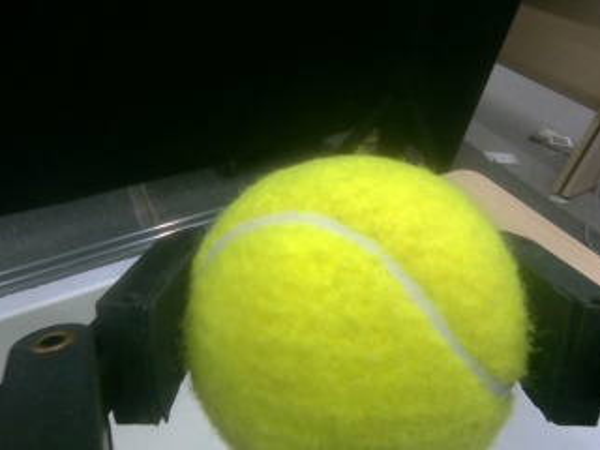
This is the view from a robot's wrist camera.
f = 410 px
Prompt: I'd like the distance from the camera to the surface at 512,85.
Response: It's roughly 230.5 cm from the lens.

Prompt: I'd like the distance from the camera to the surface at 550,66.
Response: It's roughly 145.0 cm from the lens.

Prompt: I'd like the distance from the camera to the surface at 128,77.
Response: It's roughly 95.6 cm from the lens.

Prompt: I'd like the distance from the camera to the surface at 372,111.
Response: It's roughly 137.6 cm from the lens.

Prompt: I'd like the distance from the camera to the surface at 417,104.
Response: It's roughly 134.7 cm from the lens.

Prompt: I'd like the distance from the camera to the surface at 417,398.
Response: It's roughly 5.4 cm from the lens.

